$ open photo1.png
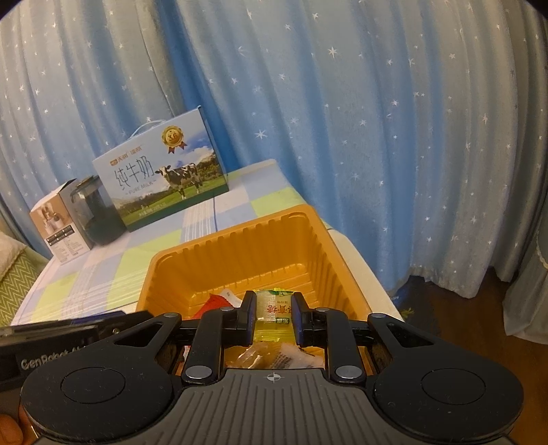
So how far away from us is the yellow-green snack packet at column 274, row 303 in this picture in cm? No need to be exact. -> 13 cm
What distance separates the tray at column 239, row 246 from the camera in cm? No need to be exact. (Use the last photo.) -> 31 cm
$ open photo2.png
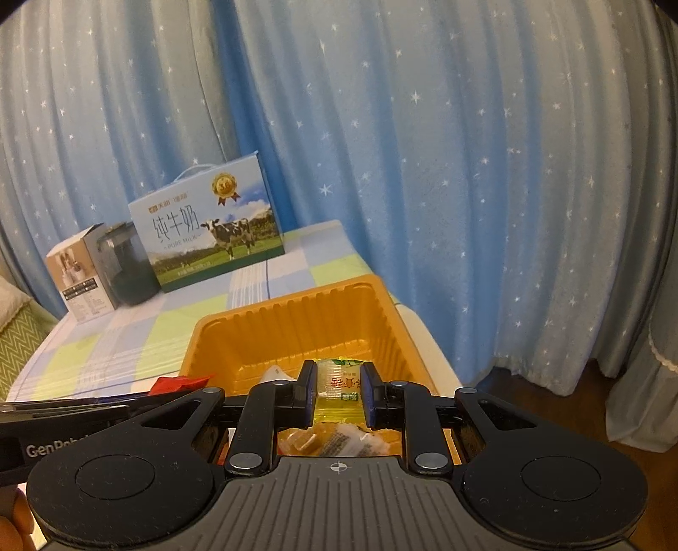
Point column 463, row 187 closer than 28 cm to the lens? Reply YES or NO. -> NO
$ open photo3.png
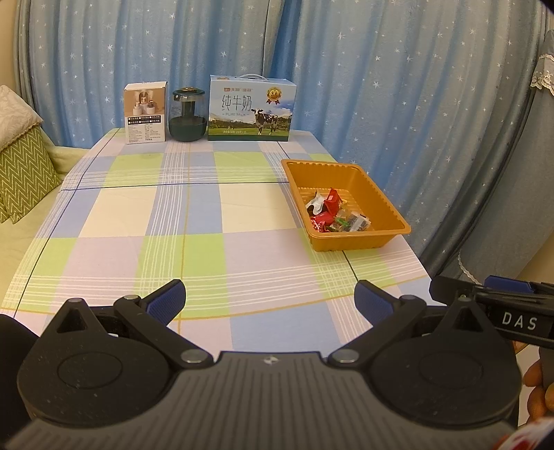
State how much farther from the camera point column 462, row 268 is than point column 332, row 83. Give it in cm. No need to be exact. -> 15 cm
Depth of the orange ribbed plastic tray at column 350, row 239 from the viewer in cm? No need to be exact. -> 44 cm
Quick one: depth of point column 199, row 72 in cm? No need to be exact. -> 92 cm
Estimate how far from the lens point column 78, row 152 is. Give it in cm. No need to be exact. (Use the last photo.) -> 104 cm
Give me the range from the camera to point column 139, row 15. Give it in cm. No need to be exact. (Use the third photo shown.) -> 73 cm
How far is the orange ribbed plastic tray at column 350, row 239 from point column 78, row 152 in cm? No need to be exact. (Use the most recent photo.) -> 133 cm
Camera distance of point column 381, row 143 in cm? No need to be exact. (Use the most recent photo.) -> 103 cm
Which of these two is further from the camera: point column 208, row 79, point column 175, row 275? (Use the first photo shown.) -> point column 208, row 79
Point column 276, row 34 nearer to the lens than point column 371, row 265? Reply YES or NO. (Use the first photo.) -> YES
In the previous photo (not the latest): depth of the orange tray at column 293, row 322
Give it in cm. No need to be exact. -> 35 cm
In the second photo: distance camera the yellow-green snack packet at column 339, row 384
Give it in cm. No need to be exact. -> 13 cm
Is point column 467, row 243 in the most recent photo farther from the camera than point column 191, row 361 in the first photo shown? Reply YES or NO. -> YES
